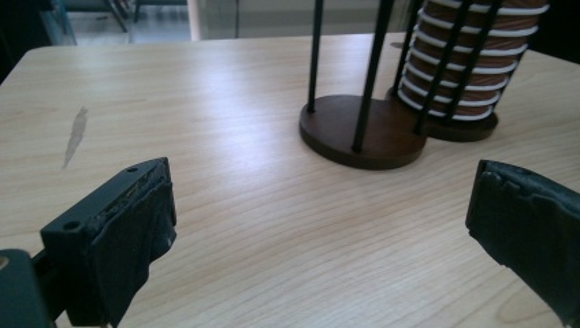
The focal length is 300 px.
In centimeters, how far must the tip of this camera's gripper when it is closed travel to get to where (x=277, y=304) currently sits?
6.8

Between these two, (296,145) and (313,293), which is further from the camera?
(296,145)

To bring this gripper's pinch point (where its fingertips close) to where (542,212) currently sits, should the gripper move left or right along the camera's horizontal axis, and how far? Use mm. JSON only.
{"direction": "right", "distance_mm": 47}

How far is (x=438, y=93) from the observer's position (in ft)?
0.83

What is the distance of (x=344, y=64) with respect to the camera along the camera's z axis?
412 mm

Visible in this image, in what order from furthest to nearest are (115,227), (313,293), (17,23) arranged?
1. (17,23)
2. (313,293)
3. (115,227)

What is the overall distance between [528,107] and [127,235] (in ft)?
1.39

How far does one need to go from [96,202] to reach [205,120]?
0.683ft

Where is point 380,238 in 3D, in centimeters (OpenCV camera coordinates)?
(5.2, 4.3, 17.0)

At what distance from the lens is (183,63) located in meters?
0.38

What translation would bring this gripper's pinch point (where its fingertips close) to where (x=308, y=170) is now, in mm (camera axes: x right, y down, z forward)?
(4, 2, 105)

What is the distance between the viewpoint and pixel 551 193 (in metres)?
0.07

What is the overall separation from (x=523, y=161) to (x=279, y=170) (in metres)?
0.20

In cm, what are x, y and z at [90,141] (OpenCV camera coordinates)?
(-15.3, -1.8, 22.7)

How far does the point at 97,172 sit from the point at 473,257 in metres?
0.24

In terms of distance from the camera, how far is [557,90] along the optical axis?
15.49 inches

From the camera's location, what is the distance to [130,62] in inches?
14.46

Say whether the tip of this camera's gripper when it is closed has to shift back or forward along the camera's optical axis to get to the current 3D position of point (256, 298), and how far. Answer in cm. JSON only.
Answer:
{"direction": "forward", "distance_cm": 2.5}

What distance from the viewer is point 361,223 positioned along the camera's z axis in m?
0.18

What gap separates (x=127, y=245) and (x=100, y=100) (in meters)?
0.27

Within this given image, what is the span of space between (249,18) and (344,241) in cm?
153.1

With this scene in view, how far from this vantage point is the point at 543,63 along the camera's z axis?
49.7 cm

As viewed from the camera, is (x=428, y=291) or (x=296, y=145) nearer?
(x=428, y=291)

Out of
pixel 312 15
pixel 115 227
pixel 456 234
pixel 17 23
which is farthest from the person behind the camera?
pixel 312 15

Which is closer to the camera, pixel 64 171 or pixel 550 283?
pixel 550 283

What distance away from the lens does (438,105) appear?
0.26 m

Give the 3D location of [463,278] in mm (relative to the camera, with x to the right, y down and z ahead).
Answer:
(90, 59, 153)
